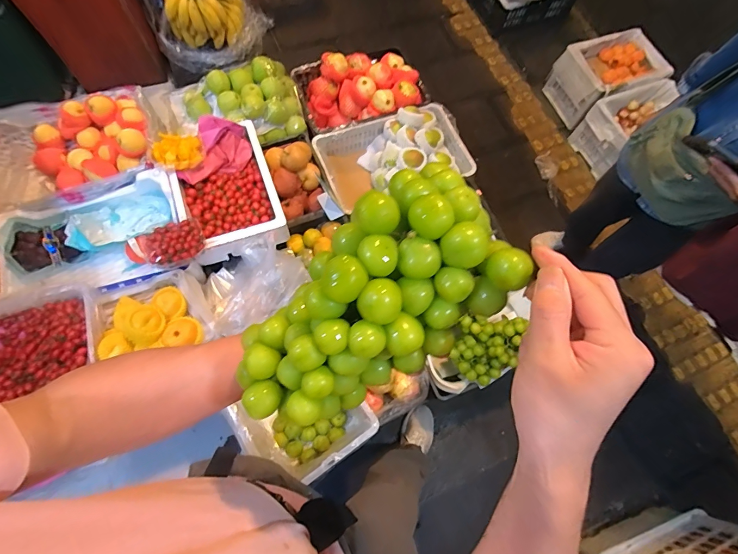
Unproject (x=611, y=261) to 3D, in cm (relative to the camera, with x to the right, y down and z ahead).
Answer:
(76.8, -4.9, 119.5)

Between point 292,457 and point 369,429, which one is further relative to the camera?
point 292,457

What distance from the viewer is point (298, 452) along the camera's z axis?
100.7 cm

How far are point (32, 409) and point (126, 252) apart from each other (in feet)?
3.287

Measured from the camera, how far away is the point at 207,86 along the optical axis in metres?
1.370

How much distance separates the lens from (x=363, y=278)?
0.829 feet

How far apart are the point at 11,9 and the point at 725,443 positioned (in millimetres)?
3284

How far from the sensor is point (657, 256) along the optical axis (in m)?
1.080

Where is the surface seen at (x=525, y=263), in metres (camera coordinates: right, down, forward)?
(0.104, -0.009, 0.250)

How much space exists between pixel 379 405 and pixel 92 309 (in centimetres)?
81.3

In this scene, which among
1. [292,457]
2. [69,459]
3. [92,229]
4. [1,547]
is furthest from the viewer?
[92,229]

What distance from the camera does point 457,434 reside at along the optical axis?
133.8 cm

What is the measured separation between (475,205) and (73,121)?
1463mm

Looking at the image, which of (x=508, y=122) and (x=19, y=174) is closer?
(x=19, y=174)

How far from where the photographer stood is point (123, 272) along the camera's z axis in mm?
1204

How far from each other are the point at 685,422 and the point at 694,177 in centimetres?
114.3

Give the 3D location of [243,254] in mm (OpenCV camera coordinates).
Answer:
(-388, -68, 1166)

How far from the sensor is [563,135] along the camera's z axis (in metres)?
1.916

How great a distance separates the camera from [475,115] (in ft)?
6.172

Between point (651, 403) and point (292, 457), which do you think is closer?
point (292, 457)

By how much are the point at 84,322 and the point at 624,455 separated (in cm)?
183.3

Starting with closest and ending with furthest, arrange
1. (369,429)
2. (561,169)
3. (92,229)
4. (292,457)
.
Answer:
1. (369,429)
2. (292,457)
3. (92,229)
4. (561,169)

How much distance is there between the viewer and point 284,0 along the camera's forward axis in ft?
6.805
